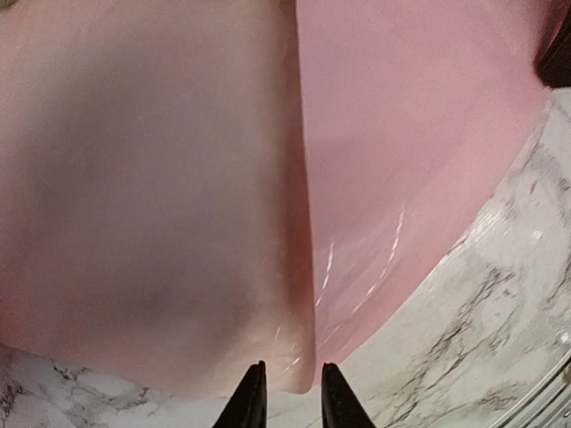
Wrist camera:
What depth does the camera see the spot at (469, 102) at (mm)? Approx. 146 mm
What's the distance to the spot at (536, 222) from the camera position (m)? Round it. Approx. 0.15 m
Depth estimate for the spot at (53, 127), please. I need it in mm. Approx. 127 mm
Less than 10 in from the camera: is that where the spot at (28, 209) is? Yes
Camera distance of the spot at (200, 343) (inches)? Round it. Approx. 6 in
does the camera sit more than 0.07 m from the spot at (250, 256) Yes
